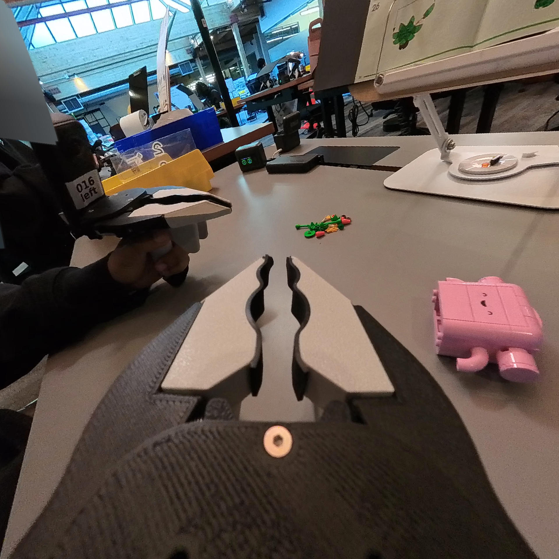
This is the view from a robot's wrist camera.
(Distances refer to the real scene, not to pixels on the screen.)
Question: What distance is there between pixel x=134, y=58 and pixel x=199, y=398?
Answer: 696.5cm

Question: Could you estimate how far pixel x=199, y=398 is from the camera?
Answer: 6.2cm

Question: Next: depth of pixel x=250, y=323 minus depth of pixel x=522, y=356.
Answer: -4.5cm

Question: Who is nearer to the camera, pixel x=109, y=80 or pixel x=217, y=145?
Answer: pixel x=217, y=145

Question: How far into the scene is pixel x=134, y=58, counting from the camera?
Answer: 464.1cm

